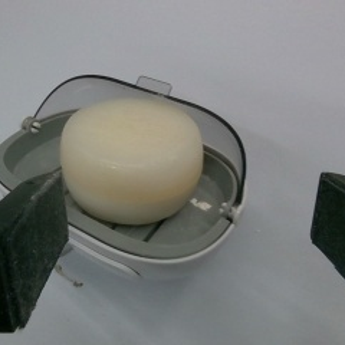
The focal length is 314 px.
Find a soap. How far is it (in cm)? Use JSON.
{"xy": [131, 160], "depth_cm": 12.9}
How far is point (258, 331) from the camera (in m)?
0.153
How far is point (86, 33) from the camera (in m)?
0.291
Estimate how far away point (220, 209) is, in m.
0.141
